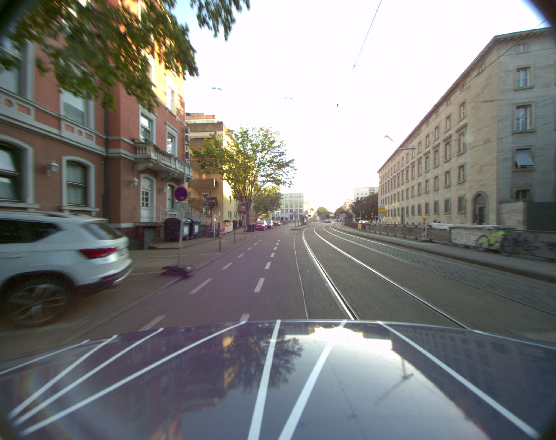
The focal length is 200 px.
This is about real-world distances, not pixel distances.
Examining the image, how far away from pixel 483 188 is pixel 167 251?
32.1m

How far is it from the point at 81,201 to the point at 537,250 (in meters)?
18.2

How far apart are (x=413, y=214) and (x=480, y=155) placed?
21.5 m

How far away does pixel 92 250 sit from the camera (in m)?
3.17

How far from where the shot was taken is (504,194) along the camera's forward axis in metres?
20.4

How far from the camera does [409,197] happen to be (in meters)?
44.8

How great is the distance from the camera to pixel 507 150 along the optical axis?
2029cm

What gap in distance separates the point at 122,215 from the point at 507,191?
111 ft

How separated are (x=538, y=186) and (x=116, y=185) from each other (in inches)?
1412

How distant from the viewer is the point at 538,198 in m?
19.7

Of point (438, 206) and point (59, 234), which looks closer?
point (59, 234)

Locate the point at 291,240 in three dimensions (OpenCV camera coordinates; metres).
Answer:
(0.96, 1.43, 14.87)

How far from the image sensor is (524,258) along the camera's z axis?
6.69m

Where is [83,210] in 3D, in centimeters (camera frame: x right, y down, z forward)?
(-902, -55, 899)

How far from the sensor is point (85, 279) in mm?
2992

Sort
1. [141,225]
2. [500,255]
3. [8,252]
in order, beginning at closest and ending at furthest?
[8,252]
[500,255]
[141,225]

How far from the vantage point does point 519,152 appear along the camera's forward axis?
66.4ft

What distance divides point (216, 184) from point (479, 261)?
2696 cm

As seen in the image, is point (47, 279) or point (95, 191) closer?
point (47, 279)

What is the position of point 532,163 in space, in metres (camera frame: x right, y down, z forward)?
(25.40, -5.85, 19.59)

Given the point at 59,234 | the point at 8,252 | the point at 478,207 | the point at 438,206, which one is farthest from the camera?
the point at 438,206

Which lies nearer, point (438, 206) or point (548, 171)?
point (548, 171)

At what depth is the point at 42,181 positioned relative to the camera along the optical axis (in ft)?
25.0
